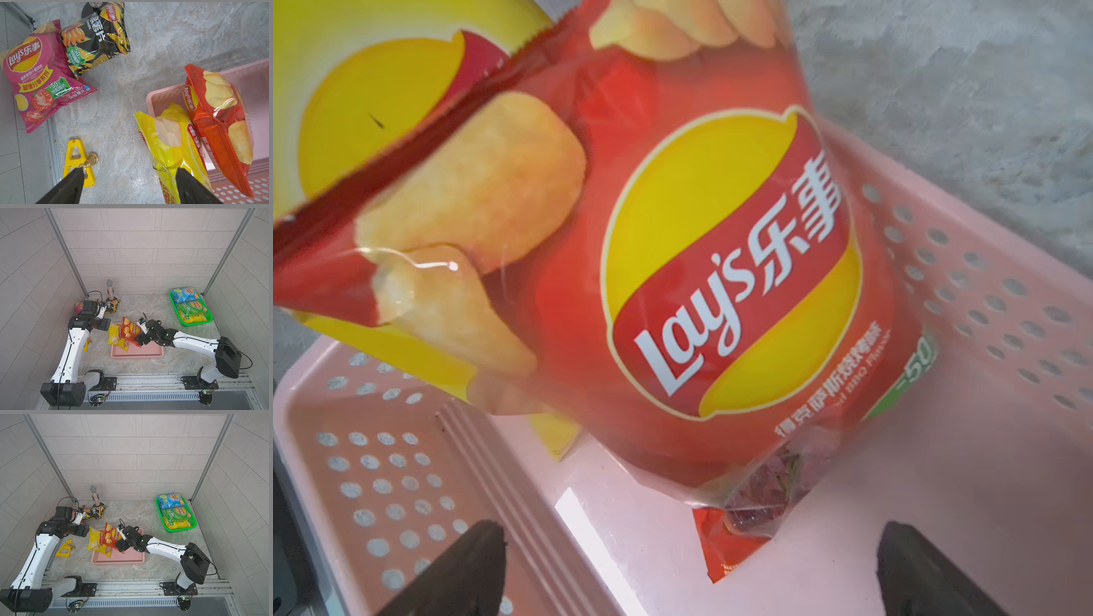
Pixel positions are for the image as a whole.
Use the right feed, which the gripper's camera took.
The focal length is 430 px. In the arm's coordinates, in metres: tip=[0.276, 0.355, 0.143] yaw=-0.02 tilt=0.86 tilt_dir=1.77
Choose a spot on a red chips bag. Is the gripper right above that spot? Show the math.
Red chips bag: at (693, 255)
Going straight down, the gripper lands at: (740, 512)
Offset right in the picture ≈ 0.001 m
Offset up in the picture ≈ 0.061 m
Picture right, in the arm's axes = (cos(yaw), sin(yaw)) = (cos(-0.02), sin(-0.02)) = (1.000, -0.020)
Picture up, in the arm's axes = (-sin(yaw), cos(yaw)) = (0.020, 1.000)
Move = offset right · picture right + offset up · picture up = 0.001 · (1.000, -0.020) + 0.061 · (0.020, 1.000) = (0.002, 0.061) m
New position = tip + move = (0.276, 0.355) + (0.002, 0.061) = (0.278, 0.416) m
Length of the move = √(0.002² + 0.061²) = 0.061 m
Lined up (within 0.02 m)? 0.061 ≥ 0.02, so no
